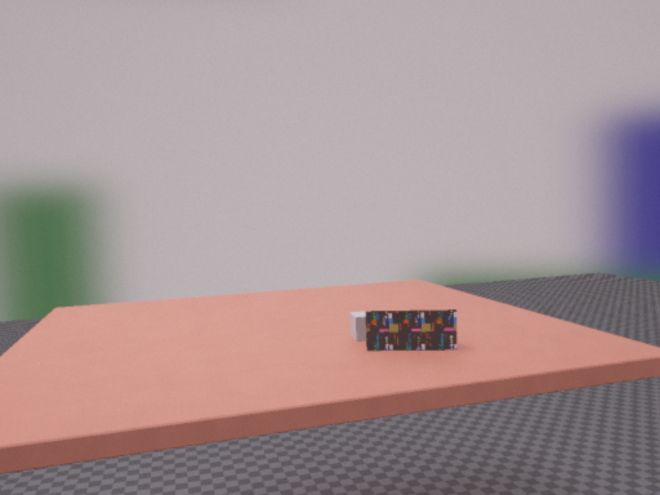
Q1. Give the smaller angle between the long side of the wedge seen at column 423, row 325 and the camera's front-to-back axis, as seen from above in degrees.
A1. 85

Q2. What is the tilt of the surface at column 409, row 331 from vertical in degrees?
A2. 0

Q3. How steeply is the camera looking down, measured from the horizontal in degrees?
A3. 5

